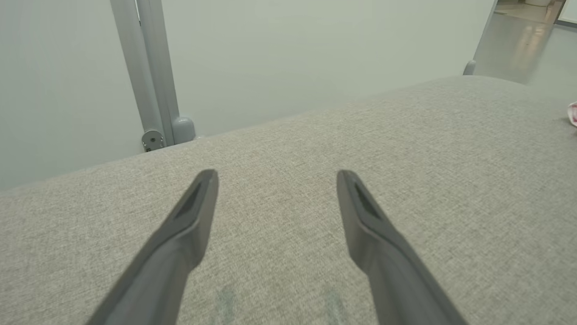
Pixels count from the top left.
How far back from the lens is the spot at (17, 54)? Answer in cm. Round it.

36 cm

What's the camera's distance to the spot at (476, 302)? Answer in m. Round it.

0.14 m

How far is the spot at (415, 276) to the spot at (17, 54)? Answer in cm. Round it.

52 cm

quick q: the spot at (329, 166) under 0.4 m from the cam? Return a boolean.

true

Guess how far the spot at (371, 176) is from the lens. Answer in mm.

217 mm

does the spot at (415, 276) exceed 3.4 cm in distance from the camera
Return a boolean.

true

